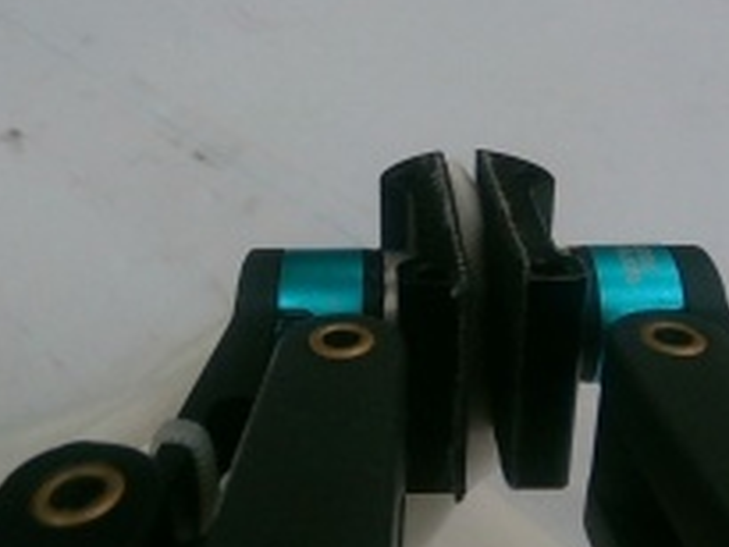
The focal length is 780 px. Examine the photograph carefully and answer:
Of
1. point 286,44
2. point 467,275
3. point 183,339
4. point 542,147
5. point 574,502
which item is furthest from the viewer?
point 286,44

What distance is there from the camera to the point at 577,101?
0.266m

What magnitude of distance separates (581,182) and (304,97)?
10.5 cm

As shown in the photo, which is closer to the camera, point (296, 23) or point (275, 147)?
point (275, 147)

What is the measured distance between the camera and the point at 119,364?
8.62 inches

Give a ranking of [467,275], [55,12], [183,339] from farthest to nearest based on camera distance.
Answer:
[55,12] → [183,339] → [467,275]

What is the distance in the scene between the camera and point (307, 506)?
5.6 centimetres

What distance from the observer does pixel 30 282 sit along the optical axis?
241 millimetres

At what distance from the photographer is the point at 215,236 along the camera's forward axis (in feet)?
0.803

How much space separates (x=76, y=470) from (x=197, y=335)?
6.39 inches

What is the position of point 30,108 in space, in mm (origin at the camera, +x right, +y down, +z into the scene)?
(-127, -63, 293)

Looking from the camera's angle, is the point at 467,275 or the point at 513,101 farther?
the point at 513,101

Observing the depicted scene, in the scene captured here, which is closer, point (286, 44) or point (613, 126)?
point (613, 126)

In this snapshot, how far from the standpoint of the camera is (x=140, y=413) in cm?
20.9

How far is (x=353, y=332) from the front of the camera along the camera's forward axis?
0.245 ft

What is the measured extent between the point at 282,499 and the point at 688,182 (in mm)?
217

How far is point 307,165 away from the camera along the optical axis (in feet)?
0.852

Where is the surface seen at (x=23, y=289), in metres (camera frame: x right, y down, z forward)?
(-0.104, 0.005, 0.239)

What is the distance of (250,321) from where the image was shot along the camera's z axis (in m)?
0.086

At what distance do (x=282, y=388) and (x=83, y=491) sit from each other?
17mm

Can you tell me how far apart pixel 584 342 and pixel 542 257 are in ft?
0.035

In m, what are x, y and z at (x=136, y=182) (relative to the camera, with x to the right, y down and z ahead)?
(-0.077, -0.031, 0.263)
